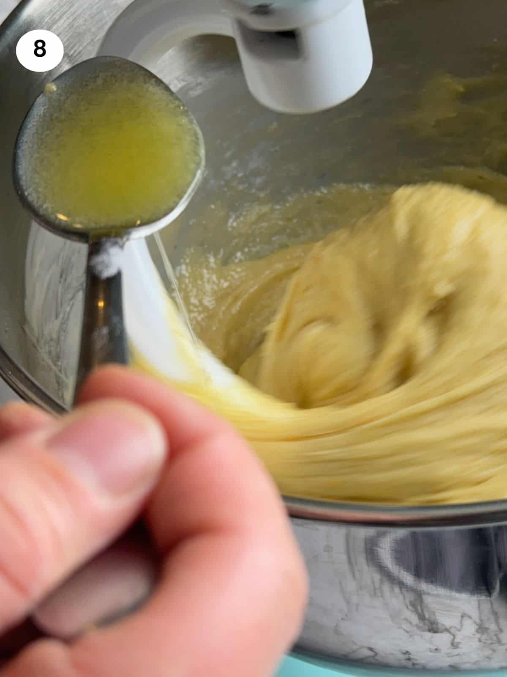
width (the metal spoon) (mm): 33
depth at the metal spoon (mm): 235
